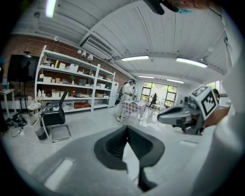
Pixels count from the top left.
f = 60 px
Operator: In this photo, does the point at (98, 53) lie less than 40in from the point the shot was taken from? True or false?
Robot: False
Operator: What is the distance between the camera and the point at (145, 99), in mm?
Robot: About 5814mm
